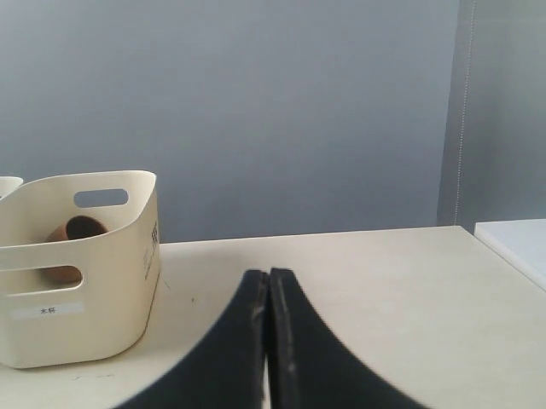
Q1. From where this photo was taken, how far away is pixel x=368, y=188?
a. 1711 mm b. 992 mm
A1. b

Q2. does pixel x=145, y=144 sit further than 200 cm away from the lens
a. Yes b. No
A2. b

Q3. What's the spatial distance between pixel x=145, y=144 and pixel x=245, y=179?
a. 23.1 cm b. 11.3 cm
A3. a

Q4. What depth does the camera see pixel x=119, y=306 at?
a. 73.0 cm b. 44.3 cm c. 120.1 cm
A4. b

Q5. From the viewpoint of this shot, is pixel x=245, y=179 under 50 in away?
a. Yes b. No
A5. a

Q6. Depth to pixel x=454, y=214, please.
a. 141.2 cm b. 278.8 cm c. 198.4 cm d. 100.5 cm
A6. d

